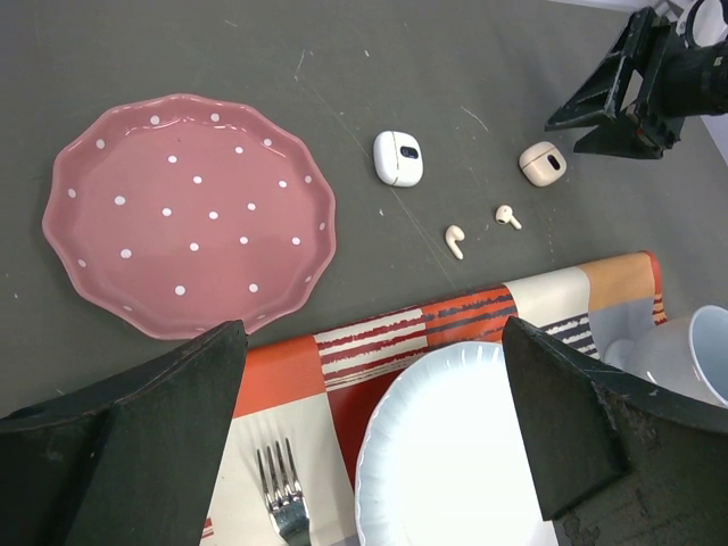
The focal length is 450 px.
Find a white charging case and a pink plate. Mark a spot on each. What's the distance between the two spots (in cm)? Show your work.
White charging case: at (398, 154), depth: about 40.1 cm
Pink plate: at (188, 221), depth: about 32.6 cm
Offset across the image: about 17.4 cm
Depth offset = 40.1 - 32.6 = 7.5 cm
Distance = sqrt(offset across the image^2 + depth offset^2) = sqrt(17.4^2 + 7.5^2) = 18.9 cm
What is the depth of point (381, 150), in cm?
40.3
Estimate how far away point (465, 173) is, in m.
0.455
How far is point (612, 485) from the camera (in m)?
0.081
